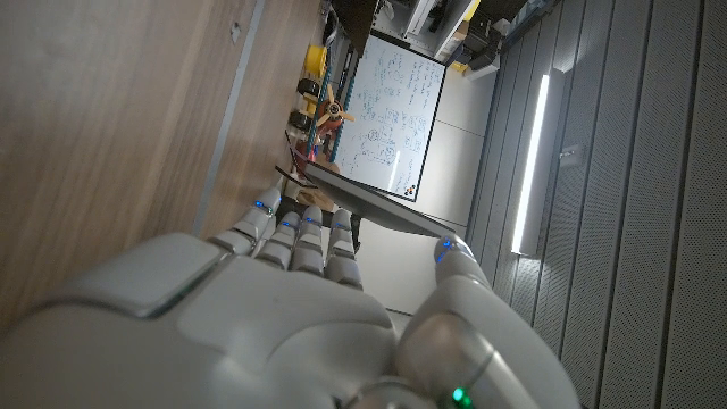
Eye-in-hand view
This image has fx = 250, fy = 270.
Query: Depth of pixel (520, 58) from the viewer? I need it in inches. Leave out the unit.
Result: 87.6
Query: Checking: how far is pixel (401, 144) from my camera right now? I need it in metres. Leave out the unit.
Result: 2.131
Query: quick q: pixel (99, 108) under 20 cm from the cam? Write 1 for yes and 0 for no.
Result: 1
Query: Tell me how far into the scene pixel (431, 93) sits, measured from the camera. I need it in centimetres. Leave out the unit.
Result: 214.0
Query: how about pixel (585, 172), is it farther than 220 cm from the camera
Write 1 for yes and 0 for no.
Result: 0
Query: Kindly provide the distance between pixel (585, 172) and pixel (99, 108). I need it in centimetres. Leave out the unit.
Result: 203.8
